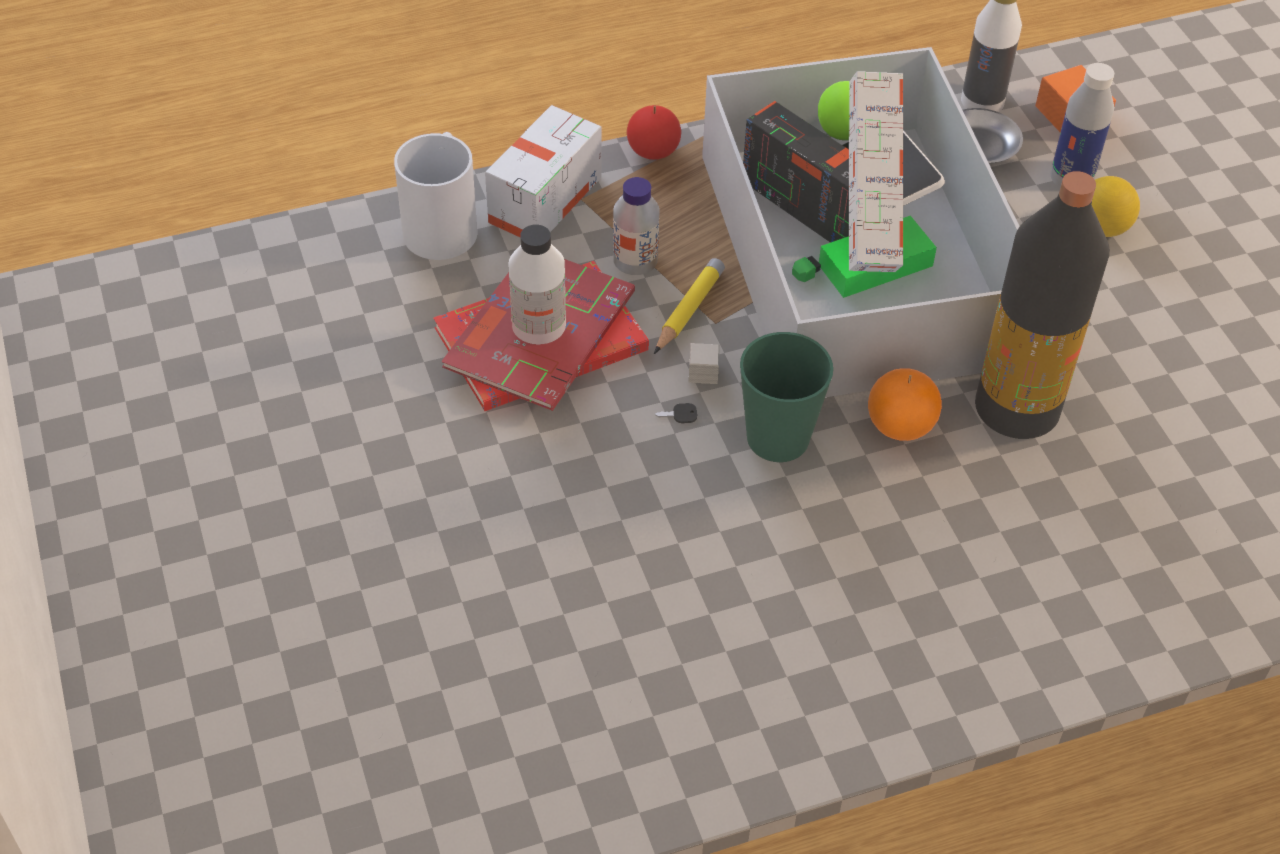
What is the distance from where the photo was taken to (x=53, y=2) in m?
3.700

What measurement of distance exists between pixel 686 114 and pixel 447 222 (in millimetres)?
1635

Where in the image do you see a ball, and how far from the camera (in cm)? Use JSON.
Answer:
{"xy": [1115, 205], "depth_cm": 198.3}

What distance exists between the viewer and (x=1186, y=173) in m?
2.103

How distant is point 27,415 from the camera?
184.4 cm

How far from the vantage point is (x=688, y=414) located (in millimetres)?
1856

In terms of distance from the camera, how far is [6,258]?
10.624 ft

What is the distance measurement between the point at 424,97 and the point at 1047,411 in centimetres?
200.3

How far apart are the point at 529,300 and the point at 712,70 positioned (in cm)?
187.6

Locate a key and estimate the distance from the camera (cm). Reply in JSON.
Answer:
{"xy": [681, 413], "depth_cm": 185.7}

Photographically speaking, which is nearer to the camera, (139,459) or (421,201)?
(139,459)

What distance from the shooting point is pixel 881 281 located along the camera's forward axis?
6.468ft

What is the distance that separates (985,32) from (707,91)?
0.333m

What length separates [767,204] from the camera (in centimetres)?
205.3

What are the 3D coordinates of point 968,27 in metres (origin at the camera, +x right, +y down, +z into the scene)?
(0.668, -0.812, 3.699)

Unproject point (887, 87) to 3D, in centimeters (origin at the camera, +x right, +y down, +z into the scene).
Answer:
(25.3, -34.8, 186.3)

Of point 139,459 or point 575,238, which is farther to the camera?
point 575,238

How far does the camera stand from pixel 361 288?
196.4 centimetres

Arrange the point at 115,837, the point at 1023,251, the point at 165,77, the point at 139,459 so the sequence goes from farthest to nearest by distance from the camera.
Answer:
1. the point at 165,77
2. the point at 139,459
3. the point at 1023,251
4. the point at 115,837
